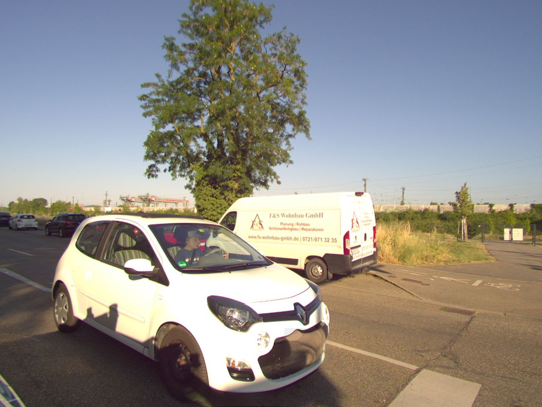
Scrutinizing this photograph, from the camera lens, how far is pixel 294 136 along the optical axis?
2612 cm

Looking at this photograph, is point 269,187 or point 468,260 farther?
point 269,187

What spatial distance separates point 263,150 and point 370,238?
12.3 meters

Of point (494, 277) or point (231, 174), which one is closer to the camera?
point (494, 277)

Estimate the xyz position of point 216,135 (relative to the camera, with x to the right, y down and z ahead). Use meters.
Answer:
(-3.60, -4.39, 22.10)

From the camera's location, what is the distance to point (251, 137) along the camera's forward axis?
22888 mm

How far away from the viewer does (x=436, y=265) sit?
42.7ft

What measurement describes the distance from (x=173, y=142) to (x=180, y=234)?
2006 centimetres

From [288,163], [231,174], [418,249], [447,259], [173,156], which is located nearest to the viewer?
[418,249]

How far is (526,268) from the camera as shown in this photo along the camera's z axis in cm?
1274

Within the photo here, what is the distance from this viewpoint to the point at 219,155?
21992mm

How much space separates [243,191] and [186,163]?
6.21m

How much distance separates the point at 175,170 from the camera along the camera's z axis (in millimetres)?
22791

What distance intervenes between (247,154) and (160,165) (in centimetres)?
592

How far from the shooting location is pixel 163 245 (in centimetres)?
514

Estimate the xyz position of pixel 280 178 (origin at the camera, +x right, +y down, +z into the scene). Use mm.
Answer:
(580, -1598, 22304)

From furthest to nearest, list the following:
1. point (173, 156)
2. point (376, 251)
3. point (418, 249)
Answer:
point (173, 156), point (418, 249), point (376, 251)

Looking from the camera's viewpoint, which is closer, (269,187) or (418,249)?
(418,249)

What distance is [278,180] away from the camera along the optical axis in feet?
73.1

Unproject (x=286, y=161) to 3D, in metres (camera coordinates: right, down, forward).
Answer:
(0.95, -2.63, 21.84)

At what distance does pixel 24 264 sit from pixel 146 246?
741cm

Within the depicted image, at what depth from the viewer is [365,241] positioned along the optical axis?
9639 millimetres

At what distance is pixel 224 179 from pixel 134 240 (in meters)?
17.9
